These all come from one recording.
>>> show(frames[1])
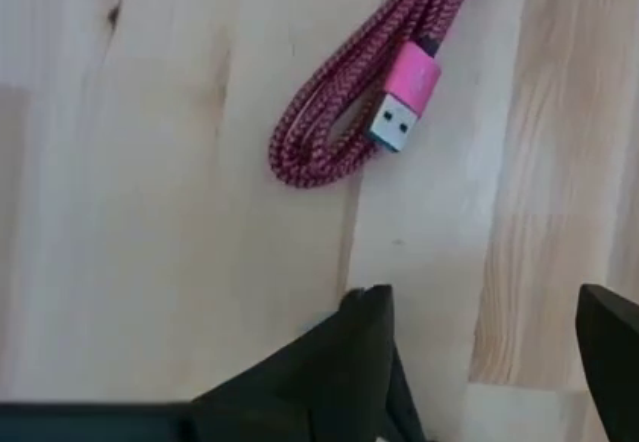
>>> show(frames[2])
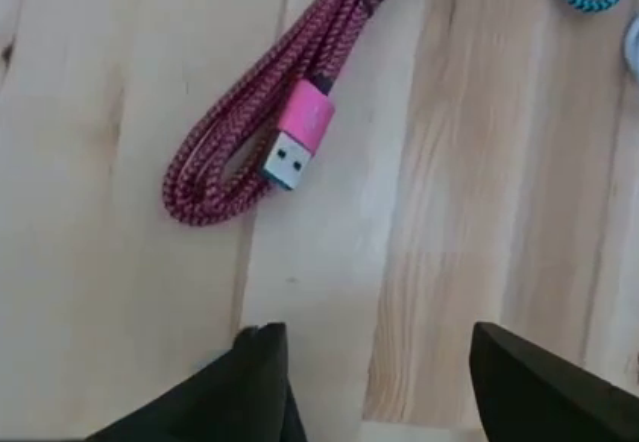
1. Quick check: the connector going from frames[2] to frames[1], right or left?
Right
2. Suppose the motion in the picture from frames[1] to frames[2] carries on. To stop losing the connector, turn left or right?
Left
